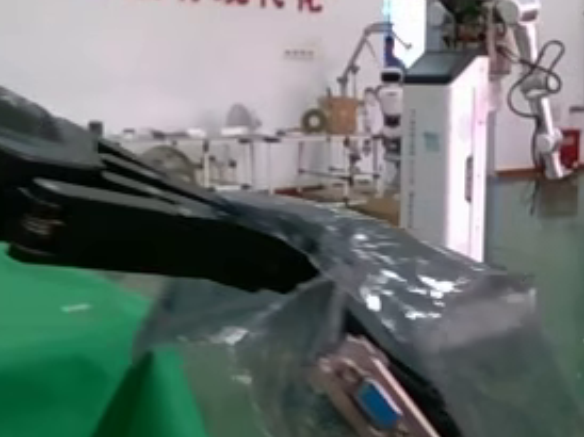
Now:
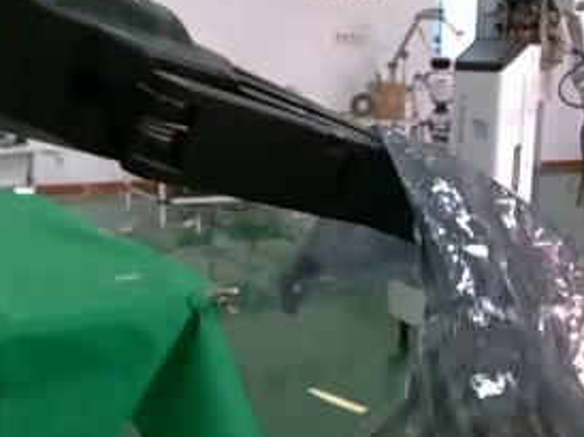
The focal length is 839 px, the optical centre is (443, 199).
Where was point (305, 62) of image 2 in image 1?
[255, 80]
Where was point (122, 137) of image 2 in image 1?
moved
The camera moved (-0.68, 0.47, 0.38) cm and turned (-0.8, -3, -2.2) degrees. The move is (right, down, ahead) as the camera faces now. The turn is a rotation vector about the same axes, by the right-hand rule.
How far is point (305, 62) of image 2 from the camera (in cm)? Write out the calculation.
In image 1: (255, 80)
Lens distortion: small
With the camera's turn undone = (255, 80) rotated by (0.8, 3, 2.2) degrees = (305, 63)
Disparity in y = 63 - 62 = 1 px, too small to triangulate
Estimated depth ≈ 619.2 cm
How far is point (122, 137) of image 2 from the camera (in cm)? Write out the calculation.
In image 1: it moved, so can't triangulate
Estimated depth ≈ 17.1 cm
